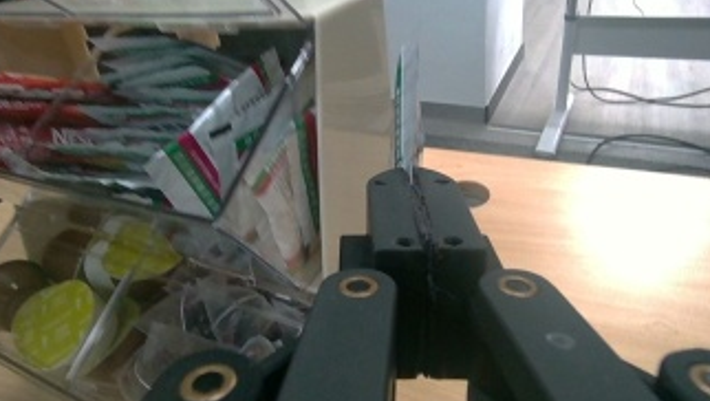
Would you say the spot at pixel <620, 291> lies more than 0.17 meters from where the camera is?
Yes.
the camera and the spot at pixel <629, 183> less than 0.2 meters apart?
No.
Depth reading at the spot at pixel <274, 60>?
0.223 meters.
Guess how far the spot at pixel <208, 142> is from the lens.
0.212 meters.
Could you estimate how far the spot at pixel <1, 210> is from the camera?
0.592 meters.
What's the range from the camera to the spot at pixel <373, 64>?
0.239 meters.
Checking: how far is the spot at pixel <237, 84> from my camera right now?
0.219 meters.
What is the distance between the spot at pixel <1, 210> and the spot at pixel <274, 60>, measured point to point?
0.544 meters.
